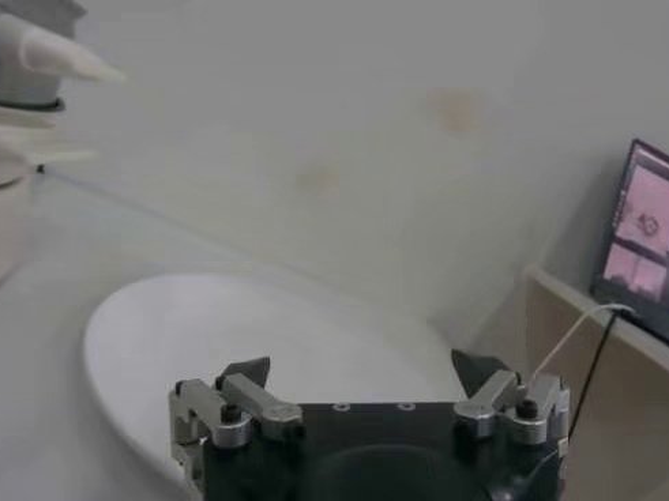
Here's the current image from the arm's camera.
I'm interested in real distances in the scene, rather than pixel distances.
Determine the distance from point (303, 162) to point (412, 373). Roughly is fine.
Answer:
0.34 m
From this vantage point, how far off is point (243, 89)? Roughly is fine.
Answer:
0.64 m
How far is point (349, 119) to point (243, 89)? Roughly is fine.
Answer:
0.16 m
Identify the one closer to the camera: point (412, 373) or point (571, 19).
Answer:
point (412, 373)
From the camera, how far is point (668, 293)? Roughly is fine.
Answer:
0.69 m
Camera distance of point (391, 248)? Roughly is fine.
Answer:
0.73 m
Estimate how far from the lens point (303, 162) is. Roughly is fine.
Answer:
0.67 m
